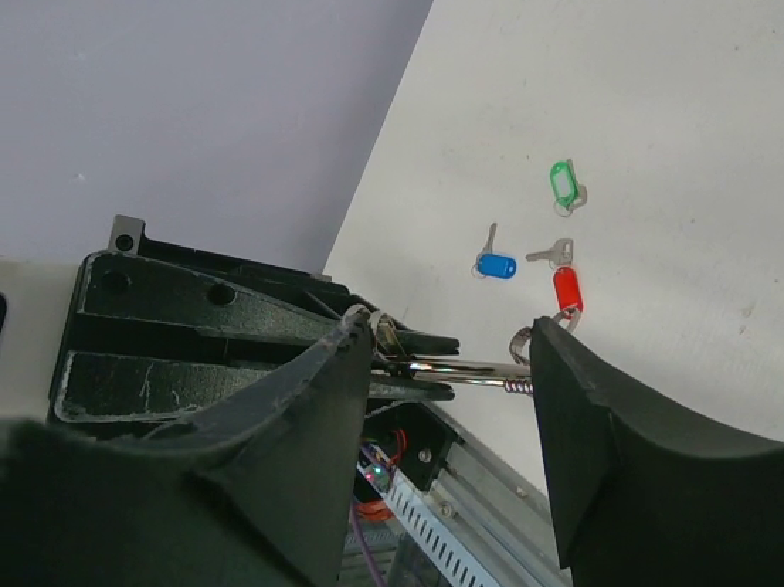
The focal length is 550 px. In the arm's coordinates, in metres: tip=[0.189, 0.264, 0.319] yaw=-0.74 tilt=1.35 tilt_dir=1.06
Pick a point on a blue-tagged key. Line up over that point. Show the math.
Blue-tagged key: at (492, 265)
Where the gripper would land: (782, 415)
Gap right in the image ≈ -0.235 m
Gap up in the image ≈ 0.162 m
Image right, in the arm's axes = (cos(yaw), sin(yaw)) = (cos(-0.74), sin(-0.74)) = (0.738, -0.674)
Image up, in the arm's axes = (-sin(yaw), cos(yaw)) = (0.674, 0.738)
Move = gap right × image right + gap up × image up = -0.235 × (0.738, -0.674) + 0.162 × (0.674, 0.738) = (-0.064, 0.278) m
New position = tip + move = (0.189, 0.264) + (-0.064, 0.278) = (0.125, 0.542) m
Length of the move = √((-0.064)² + 0.278²) = 0.285 m
Lined up already (within 0.02 m)? 0.285 ≥ 0.02, so no
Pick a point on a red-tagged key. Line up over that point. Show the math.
Red-tagged key: at (564, 277)
Where the gripper would land: (782, 415)
Gap right in the image ≈ -0.151 m
Gap up in the image ≈ 0.129 m
Image right, in the arm's axes = (cos(yaw), sin(yaw)) = (cos(-0.74), sin(-0.74)) = (0.738, -0.674)
Image up, in the arm's axes = (-sin(yaw), cos(yaw)) = (0.674, 0.738)
Move = gap right × image right + gap up × image up = -0.151 × (0.738, -0.674) + 0.129 × (0.674, 0.738) = (-0.024, 0.197) m
New position = tip + move = (0.189, 0.264) + (-0.024, 0.197) = (0.165, 0.461) m
Length of the move = √((-0.024)² + 0.197²) = 0.198 m
Lined up already (within 0.02 m)? 0.198 ≥ 0.02, so no
